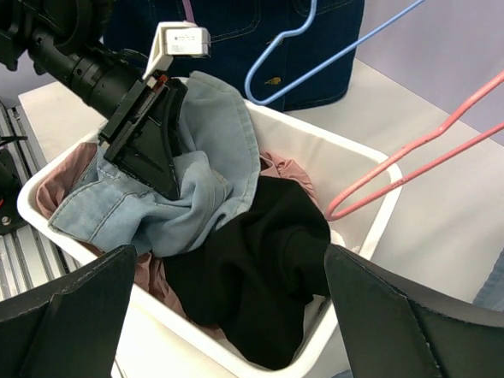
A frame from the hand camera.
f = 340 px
Measured at the fingertips, my distance to the denim @ (x=204, y=184) is 19.6 cm.
